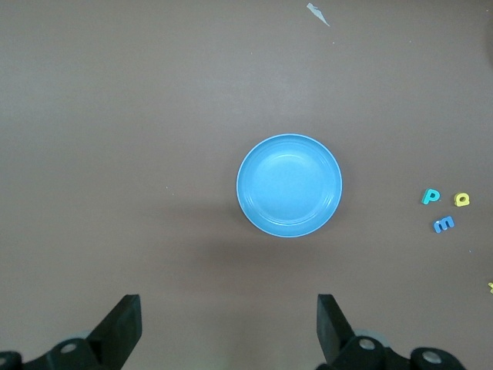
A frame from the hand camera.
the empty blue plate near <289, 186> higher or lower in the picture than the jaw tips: higher
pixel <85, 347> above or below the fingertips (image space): below
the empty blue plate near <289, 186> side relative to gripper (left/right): right
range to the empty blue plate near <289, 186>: 58 centimetres
